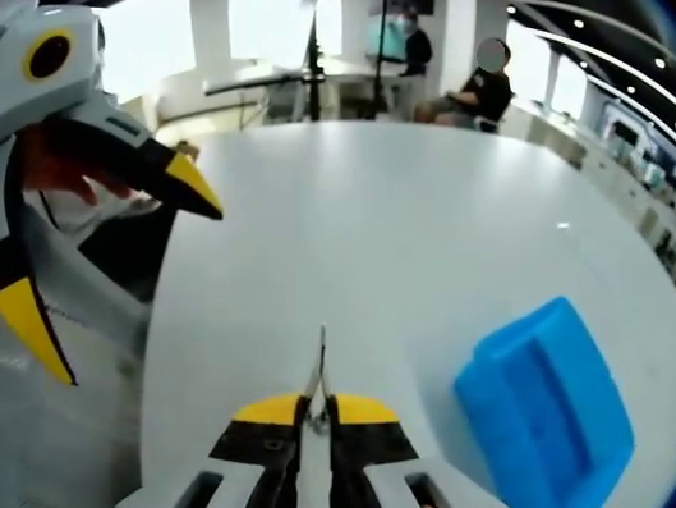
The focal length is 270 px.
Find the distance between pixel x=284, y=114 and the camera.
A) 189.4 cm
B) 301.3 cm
A
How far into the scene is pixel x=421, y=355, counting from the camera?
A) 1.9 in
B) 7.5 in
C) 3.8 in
B
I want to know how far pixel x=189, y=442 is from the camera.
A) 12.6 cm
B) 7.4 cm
A
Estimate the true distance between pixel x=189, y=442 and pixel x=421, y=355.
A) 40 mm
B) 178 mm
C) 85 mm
B
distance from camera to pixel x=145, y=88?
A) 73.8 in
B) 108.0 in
B
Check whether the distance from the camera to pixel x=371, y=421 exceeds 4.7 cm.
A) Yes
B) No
A
